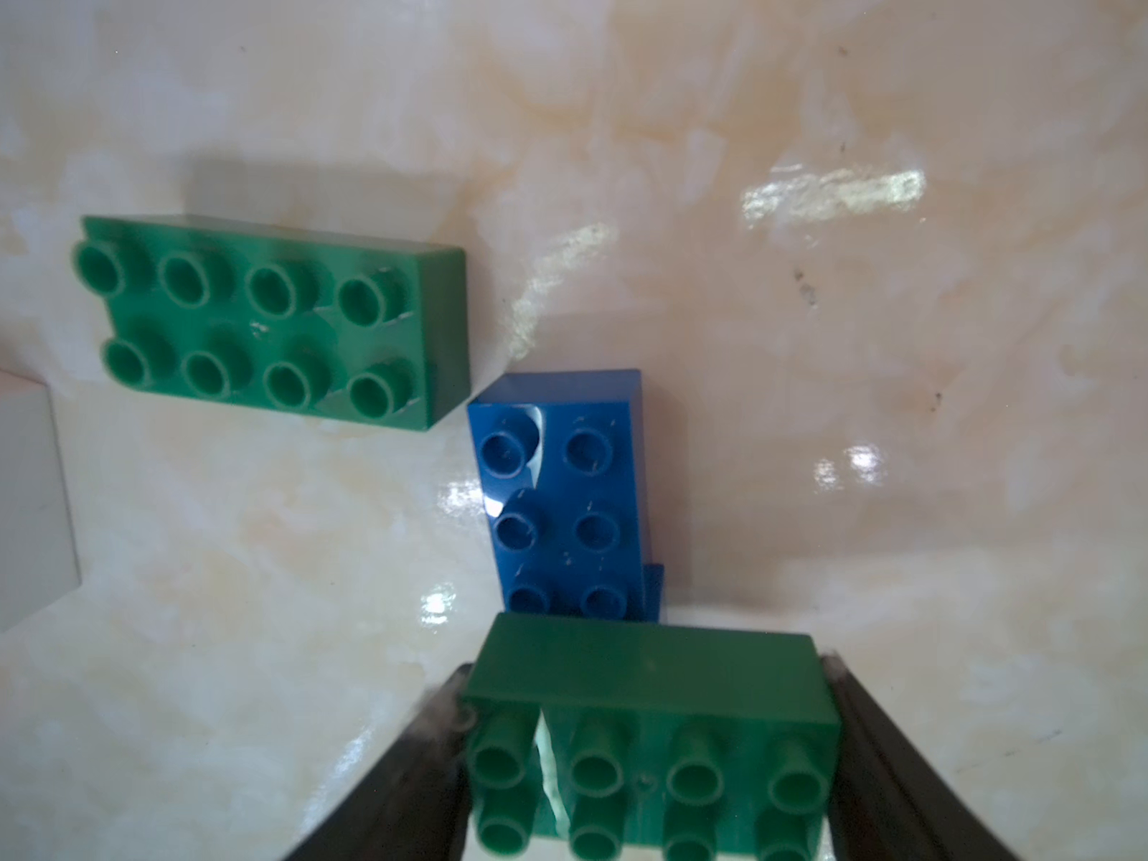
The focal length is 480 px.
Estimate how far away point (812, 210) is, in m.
0.092
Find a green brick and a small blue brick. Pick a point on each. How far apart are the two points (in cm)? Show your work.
Green brick: pixel (291, 321), depth ≈ 9.0 cm
Small blue brick: pixel (554, 425), depth ≈ 9.3 cm
Difference in the image plane ≈ 5.2 cm
Depth difference = 9.3 - 9.0 = 0.3 cm
Total distance = sqrt(difference in the image plane^2 + depth difference^2) = sqrt(5.2^2 + 0.3^2) = 5.2 cm
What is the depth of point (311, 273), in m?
0.085
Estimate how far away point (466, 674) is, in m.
0.092
